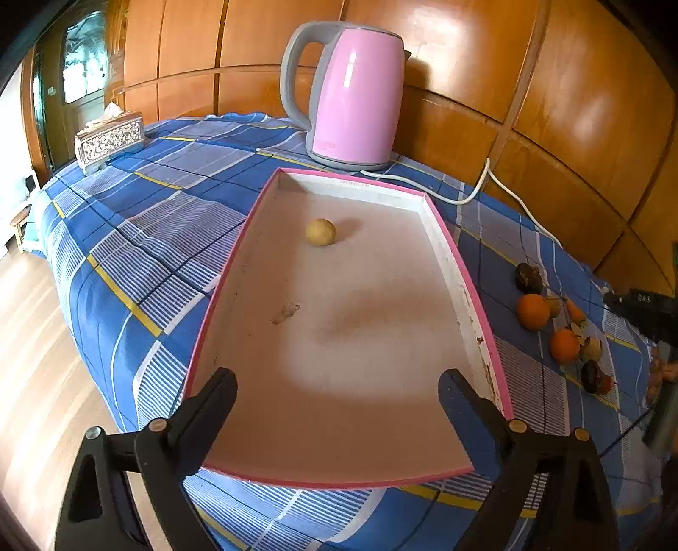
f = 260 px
What's the distance from my viewpoint to the spot at column 423, row 155?
[A] 2022 mm [B] 474 mm [C] 979 mm
B
Estimate the camera's range to the spot at column 224, row 243.
[A] 880 mm [B] 444 mm [C] 1745 mm [D] 224 mm
D
Depth to the spot at column 403, row 363, please.
[A] 102 mm [B] 171 mm [C] 480 mm [D] 287 mm
B
Give the depth of the spot at column 198, row 179 relative to the camera.
[A] 171 mm [B] 307 mm [C] 96 mm [D] 53 mm
B
Depth of the spot at column 359, row 157 from the viewer?
[A] 103 mm [B] 356 mm [C] 192 mm
B
